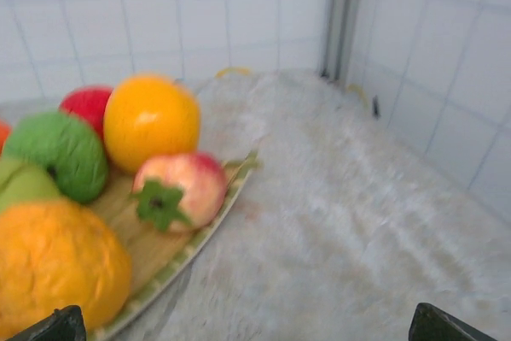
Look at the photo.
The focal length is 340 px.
Straight-line range from the fingertips to the green pear at pixel x=0, y=183: 160 millimeters.
Along the tool axis, the orange round fruit at pixel x=151, y=119 sits beyond the tool tip by 163 millimeters.
To point straight at the orange round fruit at pixel x=151, y=119, the robot's hand shifts in its camera picture up.
The sideways correction needed to align the end effector with the orange round fruit at pixel x=151, y=119 is 67 millimeters left.
